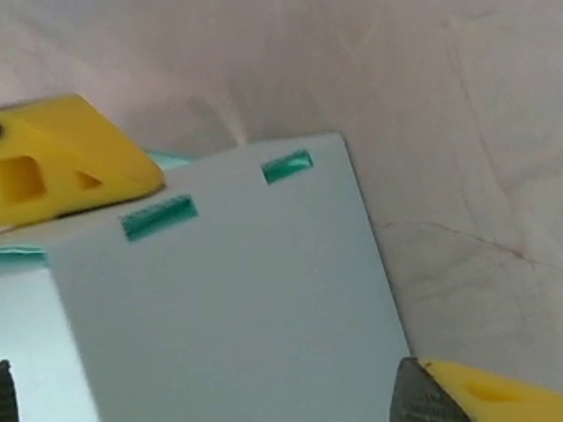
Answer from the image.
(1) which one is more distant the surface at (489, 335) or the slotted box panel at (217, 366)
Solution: The surface at (489, 335) is more distant.
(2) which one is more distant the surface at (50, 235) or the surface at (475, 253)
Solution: The surface at (475, 253) is more distant.
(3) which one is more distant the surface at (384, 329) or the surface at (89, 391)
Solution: The surface at (384, 329) is more distant.
